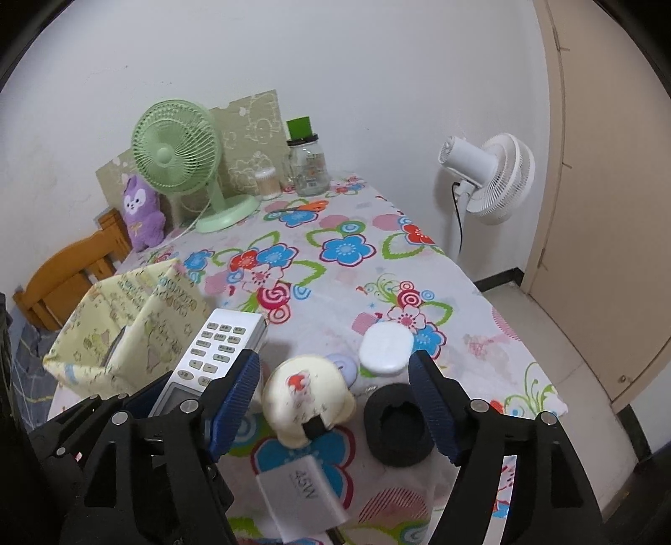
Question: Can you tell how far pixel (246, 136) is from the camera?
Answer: ~57.1 cm.

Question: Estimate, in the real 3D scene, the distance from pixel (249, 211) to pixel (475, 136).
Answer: ~75.9 cm.

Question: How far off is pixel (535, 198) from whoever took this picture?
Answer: ~84.3 cm.

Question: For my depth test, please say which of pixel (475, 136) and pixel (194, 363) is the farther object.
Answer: Pixel (475, 136).

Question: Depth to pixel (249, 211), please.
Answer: ~56.2 cm.

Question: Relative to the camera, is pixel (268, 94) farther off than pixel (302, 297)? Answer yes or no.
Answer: Yes.

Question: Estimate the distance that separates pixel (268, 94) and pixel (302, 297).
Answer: ~56.2 cm.

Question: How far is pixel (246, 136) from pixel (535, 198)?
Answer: ~116.8 cm.

